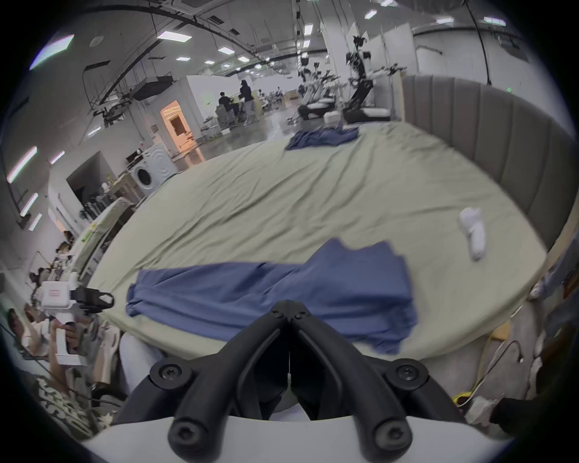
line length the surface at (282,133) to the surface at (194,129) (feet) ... 16.2
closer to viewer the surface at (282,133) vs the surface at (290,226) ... surface at (290,226)
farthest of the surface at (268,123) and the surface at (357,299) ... surface at (268,123)
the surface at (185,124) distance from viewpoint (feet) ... 17.3
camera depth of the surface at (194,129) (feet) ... 18.0
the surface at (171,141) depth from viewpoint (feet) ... 18.1
